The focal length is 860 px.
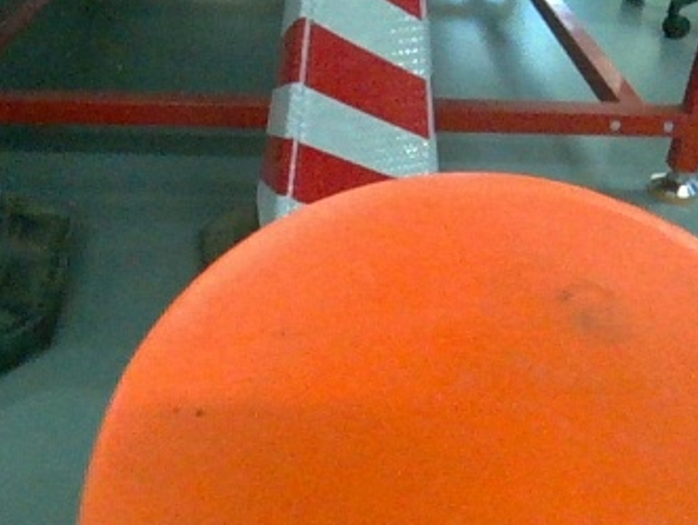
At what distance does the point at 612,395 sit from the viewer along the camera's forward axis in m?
0.076

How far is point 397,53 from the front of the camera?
0.913 meters

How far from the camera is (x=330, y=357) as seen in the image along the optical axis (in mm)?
81

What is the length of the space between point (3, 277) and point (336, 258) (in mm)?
1018

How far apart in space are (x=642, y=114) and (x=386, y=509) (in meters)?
1.331

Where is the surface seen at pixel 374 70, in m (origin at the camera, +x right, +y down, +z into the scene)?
(0.026, -0.209, 0.916)

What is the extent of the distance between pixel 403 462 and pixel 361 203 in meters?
0.028

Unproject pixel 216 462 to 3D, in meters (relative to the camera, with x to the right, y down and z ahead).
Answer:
(-0.012, 0.018, 0.078)

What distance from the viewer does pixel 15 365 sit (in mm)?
982

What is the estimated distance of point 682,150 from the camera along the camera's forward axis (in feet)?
4.403

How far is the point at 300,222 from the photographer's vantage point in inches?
3.59

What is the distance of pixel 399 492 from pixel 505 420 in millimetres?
11

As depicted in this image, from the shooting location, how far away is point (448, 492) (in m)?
0.073

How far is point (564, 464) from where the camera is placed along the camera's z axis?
74 millimetres

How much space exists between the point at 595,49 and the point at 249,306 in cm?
158.7

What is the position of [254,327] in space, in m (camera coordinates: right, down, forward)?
(-0.010, 0.006, 0.085)

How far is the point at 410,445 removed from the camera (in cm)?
7.6
